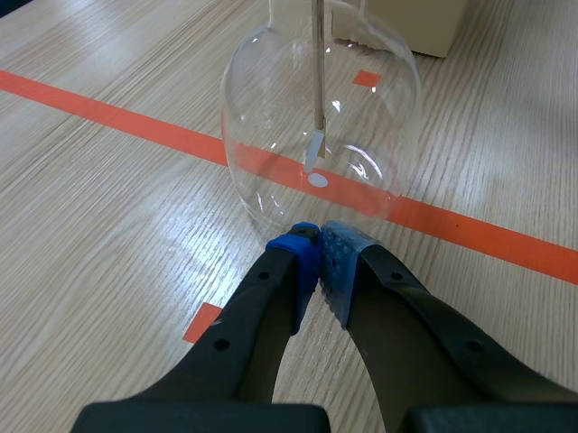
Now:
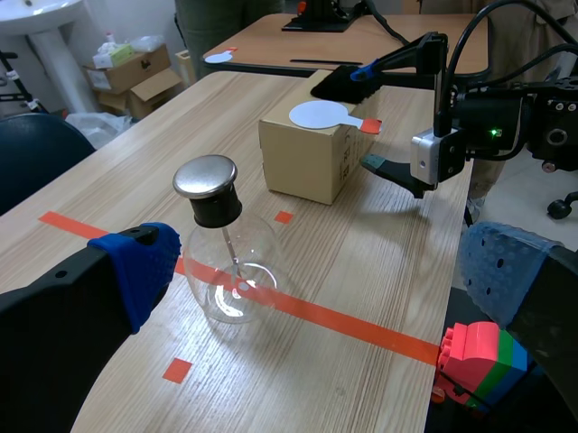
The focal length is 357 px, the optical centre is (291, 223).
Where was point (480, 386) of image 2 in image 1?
out of view
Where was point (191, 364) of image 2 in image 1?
hidden
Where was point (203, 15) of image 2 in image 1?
out of view
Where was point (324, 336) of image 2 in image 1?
[486, 268]
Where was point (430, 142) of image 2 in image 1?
out of view
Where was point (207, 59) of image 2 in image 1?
out of view
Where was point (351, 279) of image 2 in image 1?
[510, 172]
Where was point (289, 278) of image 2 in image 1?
[397, 168]
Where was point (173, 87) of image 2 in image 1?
out of view
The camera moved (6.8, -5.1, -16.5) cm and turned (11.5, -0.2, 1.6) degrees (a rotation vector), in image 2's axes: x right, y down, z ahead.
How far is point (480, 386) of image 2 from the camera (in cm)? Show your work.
Match in image 1: out of view, so can't triangulate
Depth by eye ~ 28.0 cm
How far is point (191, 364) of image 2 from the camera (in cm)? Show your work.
Match in image 1: hidden, so can't triangulate
Depth by eye ~ 32.2 cm
